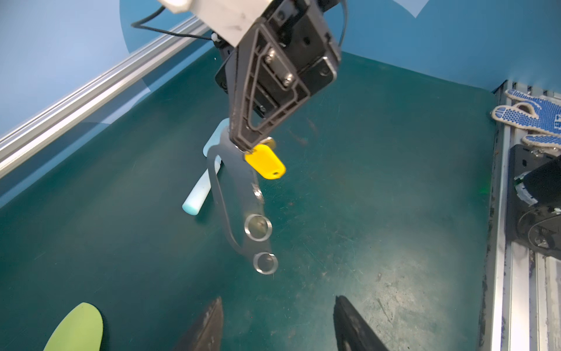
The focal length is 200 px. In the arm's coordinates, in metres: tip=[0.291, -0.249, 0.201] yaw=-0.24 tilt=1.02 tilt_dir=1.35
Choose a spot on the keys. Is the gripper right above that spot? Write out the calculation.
Keys: at (265, 161)
Where the gripper would land: (278, 320)
Error right in the image ≈ -0.005 m
Error up in the image ≈ 0.083 m
Image right, in the arm's axes = (cos(yaw), sin(yaw)) = (cos(-0.24), sin(-0.24)) = (0.971, -0.238)
Image up, in the arm's axes = (-sin(yaw), cos(yaw)) = (0.238, 0.971)
Move = error right × image right + error up × image up = -0.005 × (0.971, -0.238) + 0.083 × (0.238, 0.971) = (0.015, 0.082) m
Goal = tip + move = (0.291, -0.249) + (0.015, 0.082) = (0.306, -0.167) m
Length of the move = √(0.015² + 0.082²) = 0.083 m
Lined up (within 0.02 m)? 0.083 ≥ 0.02, so no
